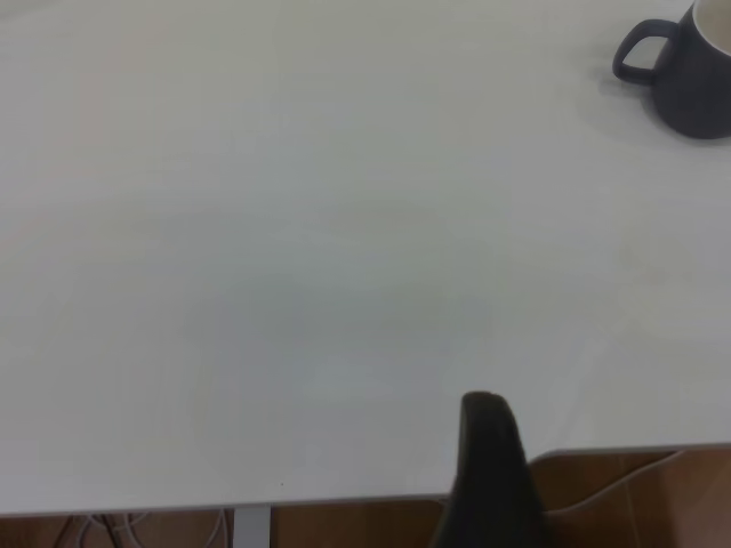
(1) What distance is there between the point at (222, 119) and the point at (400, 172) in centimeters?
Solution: 15.5 centimeters
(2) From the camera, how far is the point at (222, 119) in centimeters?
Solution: 57.6 centimeters
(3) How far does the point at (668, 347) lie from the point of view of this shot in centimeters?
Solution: 48.0 centimeters
